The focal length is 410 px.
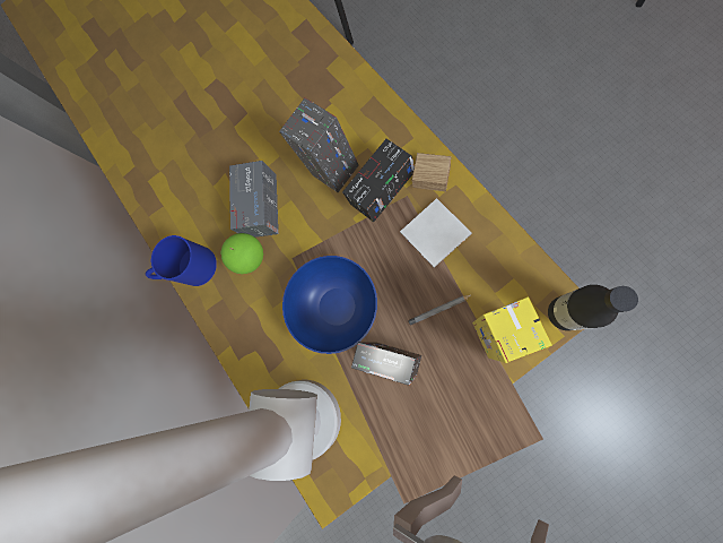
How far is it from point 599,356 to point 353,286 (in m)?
1.18

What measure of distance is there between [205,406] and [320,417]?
0.65m

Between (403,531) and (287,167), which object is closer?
(403,531)

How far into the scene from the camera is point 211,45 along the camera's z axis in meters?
0.94

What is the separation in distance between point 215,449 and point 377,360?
0.23 metres

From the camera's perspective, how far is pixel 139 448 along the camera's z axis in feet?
1.26

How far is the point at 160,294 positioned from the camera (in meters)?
1.43

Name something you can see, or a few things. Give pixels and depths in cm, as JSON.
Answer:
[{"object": "box", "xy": [253, 199], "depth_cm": 77.6}, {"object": "tile", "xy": [435, 232], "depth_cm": 76.0}]

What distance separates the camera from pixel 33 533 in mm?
280

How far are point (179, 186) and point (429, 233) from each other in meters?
0.56

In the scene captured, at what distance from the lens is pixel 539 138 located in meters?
1.68

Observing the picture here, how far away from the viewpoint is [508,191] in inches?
65.72

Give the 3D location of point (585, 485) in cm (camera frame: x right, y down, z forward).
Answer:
(79.0, 75.4, 144.0)

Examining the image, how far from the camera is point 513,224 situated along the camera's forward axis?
2.442 feet

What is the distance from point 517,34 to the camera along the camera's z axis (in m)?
1.78

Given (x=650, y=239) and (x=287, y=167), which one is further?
(x=650, y=239)

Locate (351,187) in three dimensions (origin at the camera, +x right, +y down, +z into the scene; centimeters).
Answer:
(-1.7, -15.2, 74.0)

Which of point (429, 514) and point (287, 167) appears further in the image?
point (287, 167)
